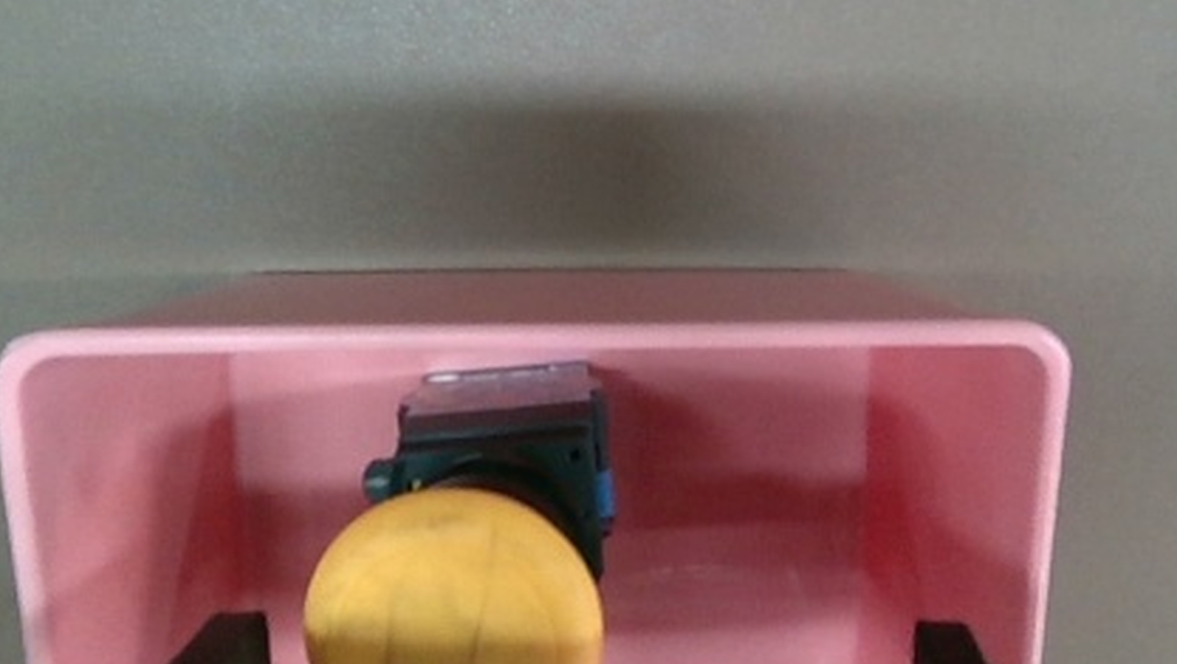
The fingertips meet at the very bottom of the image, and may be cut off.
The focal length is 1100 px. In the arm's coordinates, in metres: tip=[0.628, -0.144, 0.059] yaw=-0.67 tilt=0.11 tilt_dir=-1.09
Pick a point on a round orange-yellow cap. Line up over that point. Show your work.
Round orange-yellow cap: pixel (453, 623)
Spot straight below the gripper: (588, 493)
Offset right in the image ≈ -0.019 m
Offset up in the image ≈ 0.018 m (measured parallel to the ground, though from here the point appears below the landing spot)
Image right, in the arm's axes = (cos(yaw), sin(yaw)) = (cos(-0.67), sin(-0.67)) = (0.784, -0.621)
Image up, in the arm's axes = (-sin(yaw), cos(yaw)) = (0.621, 0.784)
Move = offset right × image right + offset up × image up = -0.019 × (0.784, -0.621) + 0.018 × (0.621, 0.784) = (-0.004, 0.026) m
Target = tip + move = (0.628, -0.144) + (-0.004, 0.026) = (0.624, -0.118) m
Distance to move = √((-0.004)² + 0.026²) = 0.026 m
Lined up before the move (within 0.02 m)? 0.026 ≥ 0.02, so no
